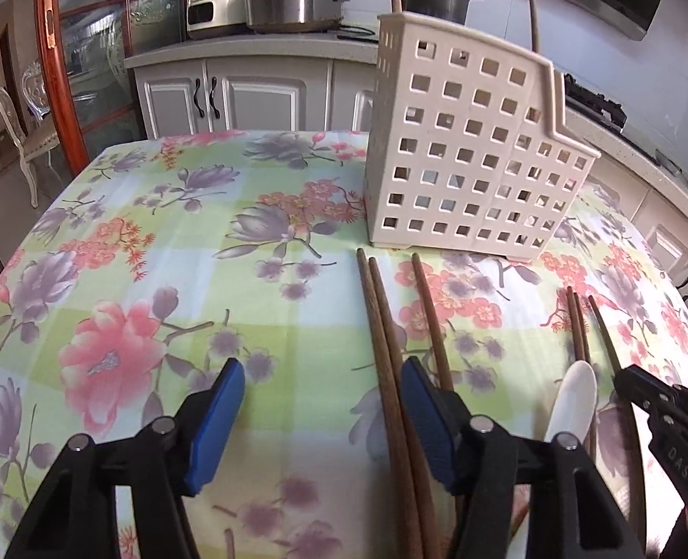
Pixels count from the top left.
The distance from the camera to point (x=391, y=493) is 11.0cm.
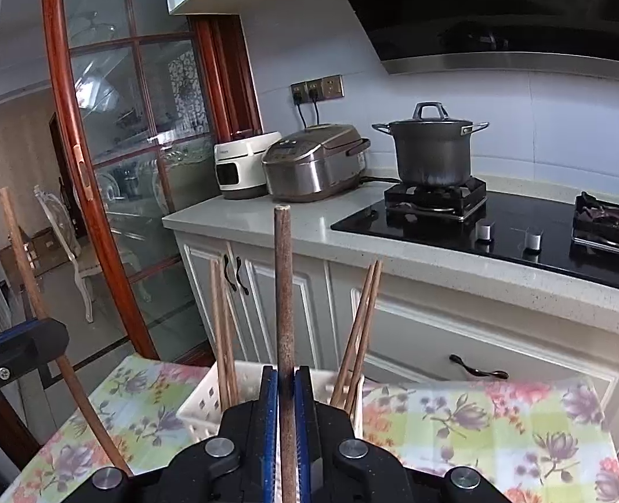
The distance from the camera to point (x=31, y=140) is 406.2cm.
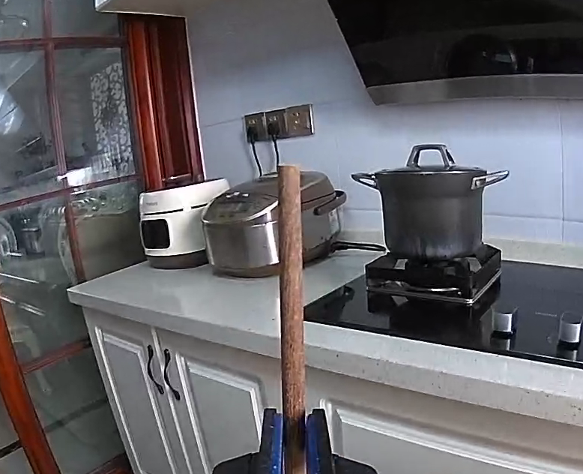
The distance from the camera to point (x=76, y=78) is 135.8cm.
